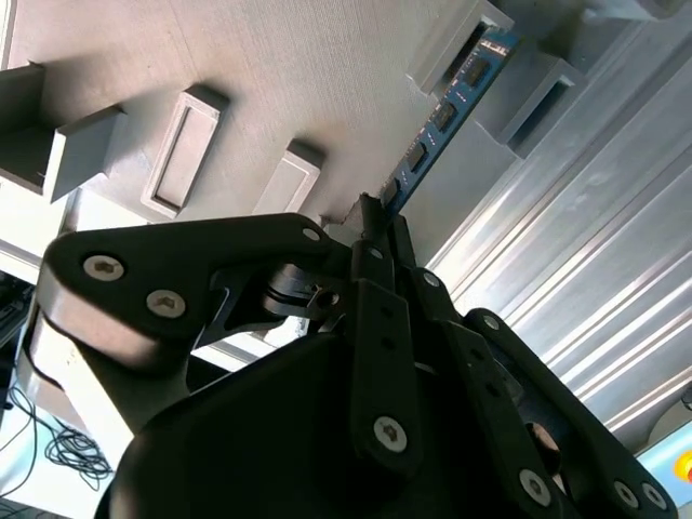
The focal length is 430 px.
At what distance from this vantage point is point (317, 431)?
0.226 feet

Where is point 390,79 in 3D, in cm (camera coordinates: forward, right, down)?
(17.5, 1.9, -7.3)

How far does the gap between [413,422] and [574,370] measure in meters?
0.238

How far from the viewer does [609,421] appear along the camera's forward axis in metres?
0.287

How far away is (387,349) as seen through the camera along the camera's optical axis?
85mm

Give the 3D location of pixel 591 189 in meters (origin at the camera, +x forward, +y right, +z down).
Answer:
(0.203, 0.118, -0.032)

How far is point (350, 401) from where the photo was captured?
0.229 ft

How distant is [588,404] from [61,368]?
0.304 metres

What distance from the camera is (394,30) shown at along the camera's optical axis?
16.6 cm

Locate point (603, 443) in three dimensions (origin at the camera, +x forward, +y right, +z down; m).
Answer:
(0.094, 0.057, 0.041)

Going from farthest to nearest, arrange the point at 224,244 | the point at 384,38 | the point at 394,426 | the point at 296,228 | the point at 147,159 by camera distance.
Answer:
the point at 147,159 → the point at 384,38 → the point at 296,228 → the point at 224,244 → the point at 394,426

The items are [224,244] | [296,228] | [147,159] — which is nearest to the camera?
[224,244]

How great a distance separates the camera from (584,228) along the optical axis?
214 millimetres

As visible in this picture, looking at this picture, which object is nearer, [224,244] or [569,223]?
[224,244]

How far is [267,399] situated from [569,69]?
151 millimetres

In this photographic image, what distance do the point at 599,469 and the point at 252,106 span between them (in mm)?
171

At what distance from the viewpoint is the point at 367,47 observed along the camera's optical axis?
0.169 m

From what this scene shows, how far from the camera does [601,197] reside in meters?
0.205

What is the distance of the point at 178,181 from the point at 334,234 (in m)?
0.095

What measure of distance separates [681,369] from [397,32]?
0.858 ft

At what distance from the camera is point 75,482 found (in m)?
1.627

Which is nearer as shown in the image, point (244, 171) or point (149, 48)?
point (149, 48)

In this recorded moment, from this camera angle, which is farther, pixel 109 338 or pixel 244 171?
pixel 244 171
